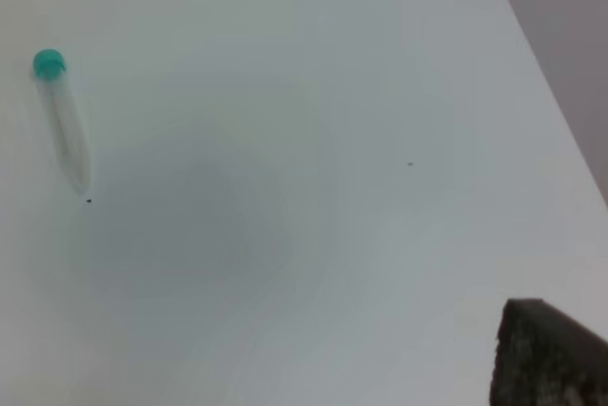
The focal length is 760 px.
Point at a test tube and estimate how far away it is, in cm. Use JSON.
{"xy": [62, 122], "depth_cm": 45.6}
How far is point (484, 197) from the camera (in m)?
0.42
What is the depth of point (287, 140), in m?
0.45
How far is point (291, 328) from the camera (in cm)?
36.7
